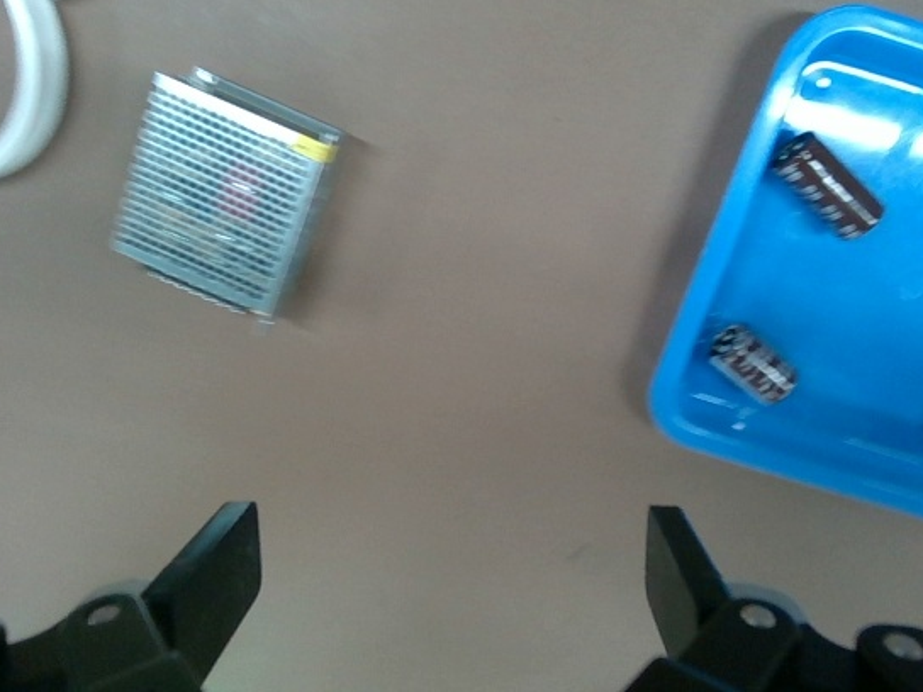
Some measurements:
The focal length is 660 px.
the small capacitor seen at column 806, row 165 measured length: 65 mm
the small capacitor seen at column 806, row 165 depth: 356 mm
